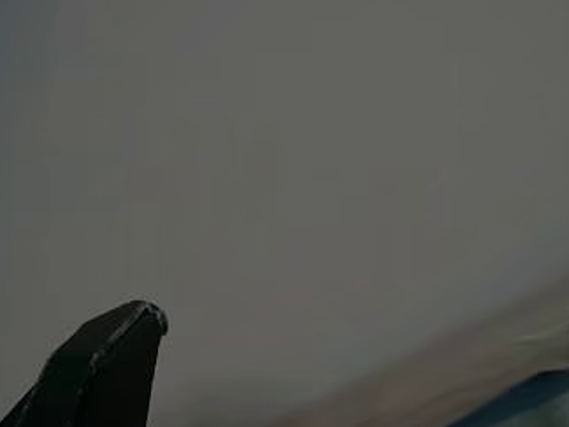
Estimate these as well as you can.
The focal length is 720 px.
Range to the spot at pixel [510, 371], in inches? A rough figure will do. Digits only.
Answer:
14
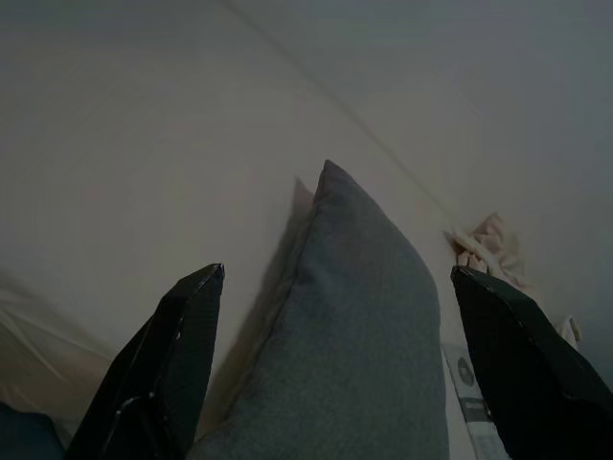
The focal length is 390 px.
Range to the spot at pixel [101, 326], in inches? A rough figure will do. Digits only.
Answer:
13
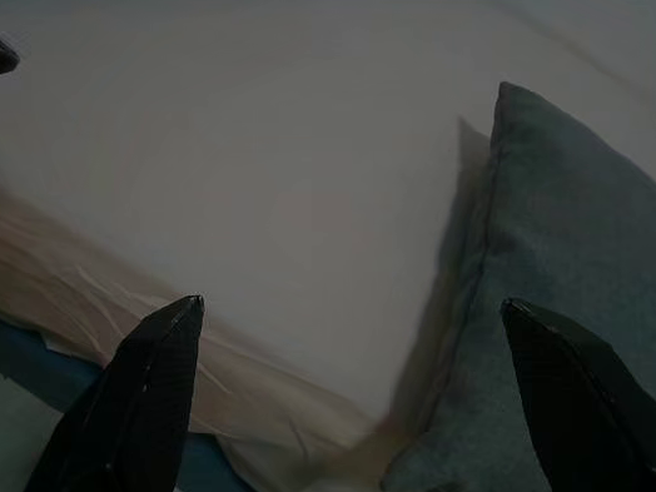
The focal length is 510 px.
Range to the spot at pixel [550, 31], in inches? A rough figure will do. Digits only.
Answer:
35
